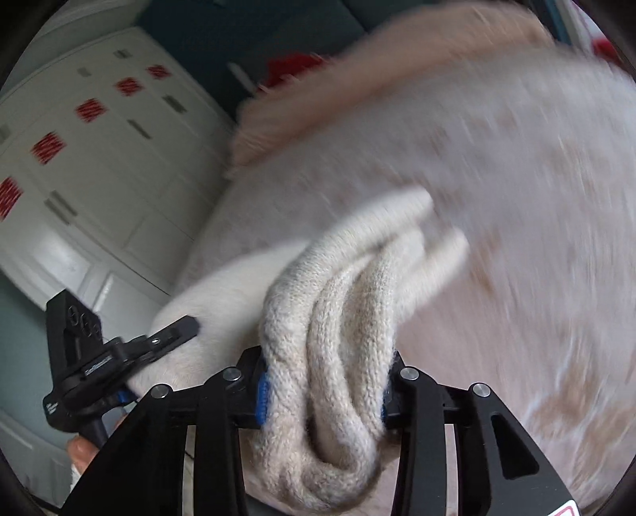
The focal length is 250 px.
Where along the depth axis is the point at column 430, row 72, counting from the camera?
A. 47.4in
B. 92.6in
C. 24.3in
C.
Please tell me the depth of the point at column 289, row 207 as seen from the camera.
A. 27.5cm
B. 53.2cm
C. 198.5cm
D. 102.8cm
B.
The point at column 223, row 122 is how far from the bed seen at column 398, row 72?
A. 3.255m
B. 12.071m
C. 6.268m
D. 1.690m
D.
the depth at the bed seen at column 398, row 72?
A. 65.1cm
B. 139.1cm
A.
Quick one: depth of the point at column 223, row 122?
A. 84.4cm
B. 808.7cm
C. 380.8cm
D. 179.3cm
D.
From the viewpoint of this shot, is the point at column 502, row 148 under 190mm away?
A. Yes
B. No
B.
